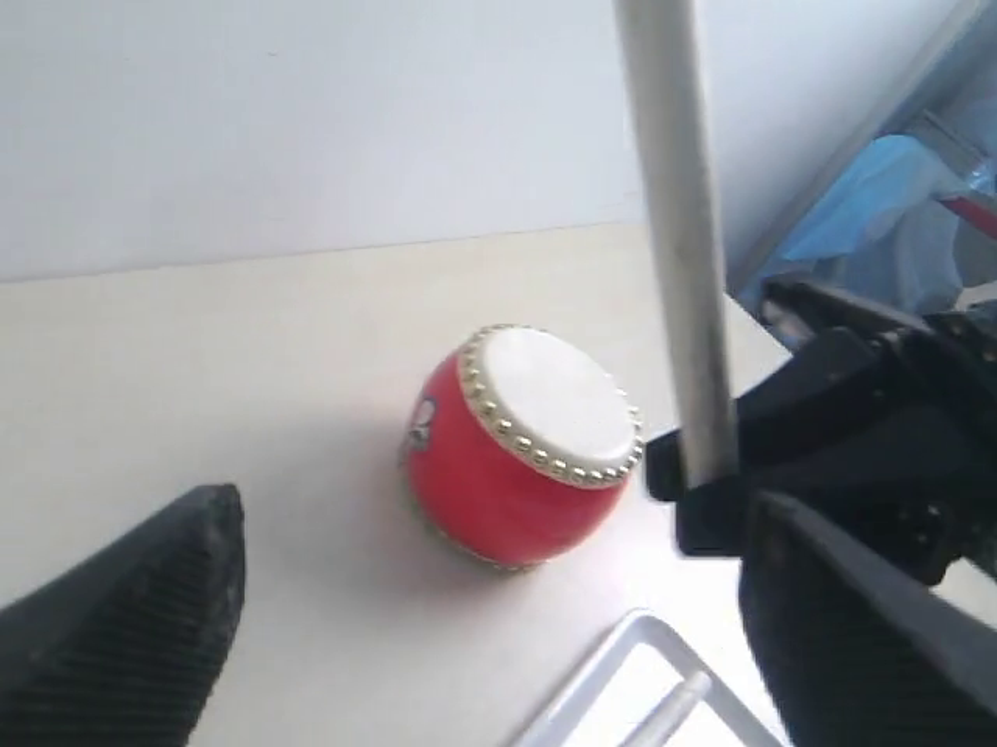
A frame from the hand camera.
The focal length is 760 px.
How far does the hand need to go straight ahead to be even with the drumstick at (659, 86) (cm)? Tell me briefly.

Looking down the gripper's axis, the fingertips are behind the drumstick at (659, 86) by 6.7 centimeters.

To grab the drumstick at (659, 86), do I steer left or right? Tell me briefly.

The drumstick at (659, 86) is positioned to the gripper's right.

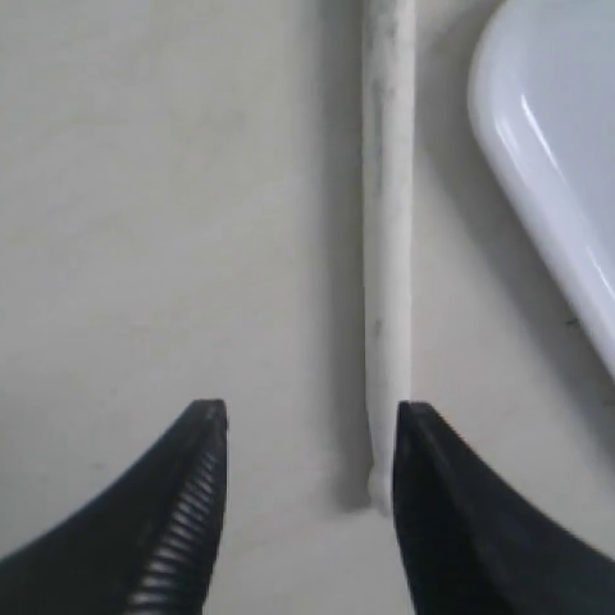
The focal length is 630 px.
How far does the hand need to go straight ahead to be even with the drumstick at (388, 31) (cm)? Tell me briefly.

Looking down the gripper's axis, the fingertips are behind the drumstick at (388, 31) by 7.9 centimeters.

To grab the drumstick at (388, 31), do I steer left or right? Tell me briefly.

The drumstick at (388, 31) is positioned to the gripper's right.

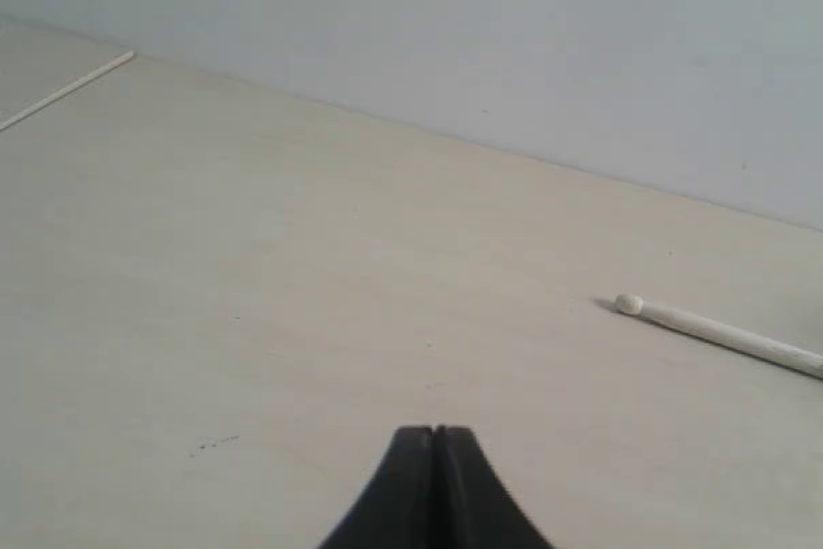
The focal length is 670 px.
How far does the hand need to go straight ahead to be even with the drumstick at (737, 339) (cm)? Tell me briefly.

Looking down the gripper's axis, the fingertips are behind the drumstick at (737, 339) by 32.4 centimeters.

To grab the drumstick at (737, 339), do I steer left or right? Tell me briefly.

The drumstick at (737, 339) is positioned to the gripper's right.

